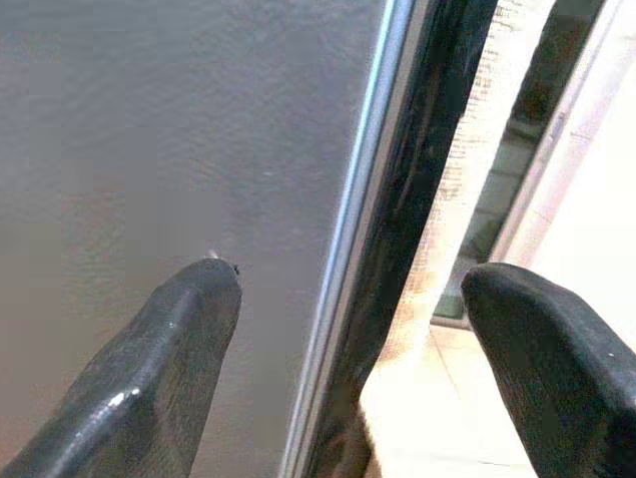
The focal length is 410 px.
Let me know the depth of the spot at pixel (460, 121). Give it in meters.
0.105m
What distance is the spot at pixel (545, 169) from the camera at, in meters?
1.102m
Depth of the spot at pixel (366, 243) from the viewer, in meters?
0.124m
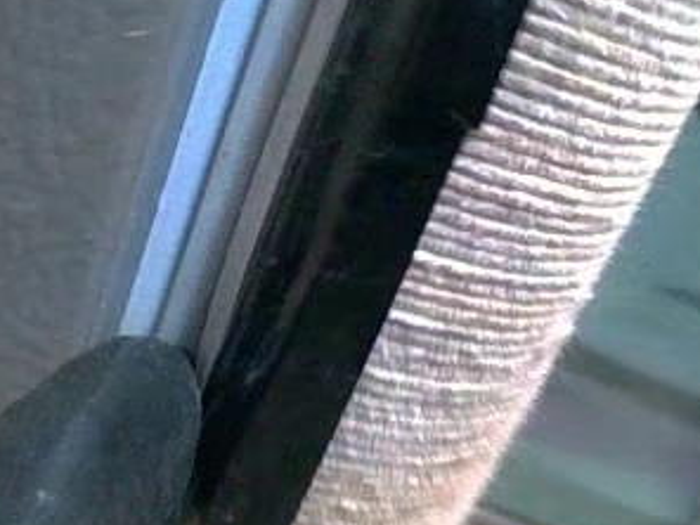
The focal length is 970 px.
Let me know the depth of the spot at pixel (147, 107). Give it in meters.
0.087m
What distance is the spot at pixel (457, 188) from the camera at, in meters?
0.079m
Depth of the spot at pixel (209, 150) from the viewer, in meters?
0.090m
